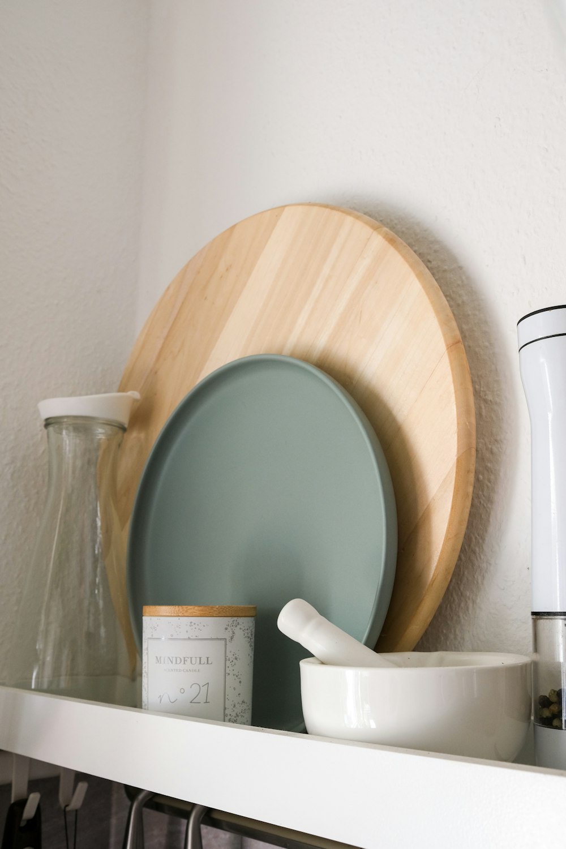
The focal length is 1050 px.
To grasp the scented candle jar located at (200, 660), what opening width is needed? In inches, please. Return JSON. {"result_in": 3.6}
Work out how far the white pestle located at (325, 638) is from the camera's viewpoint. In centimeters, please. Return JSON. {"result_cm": 65.4}
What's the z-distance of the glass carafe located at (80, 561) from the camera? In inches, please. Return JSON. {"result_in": 34.9}
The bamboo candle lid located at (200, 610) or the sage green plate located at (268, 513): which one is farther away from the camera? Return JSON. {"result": "sage green plate"}
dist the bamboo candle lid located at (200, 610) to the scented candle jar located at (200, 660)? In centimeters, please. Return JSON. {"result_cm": 3.4}
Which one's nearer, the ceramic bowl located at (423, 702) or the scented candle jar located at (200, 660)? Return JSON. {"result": "ceramic bowl"}
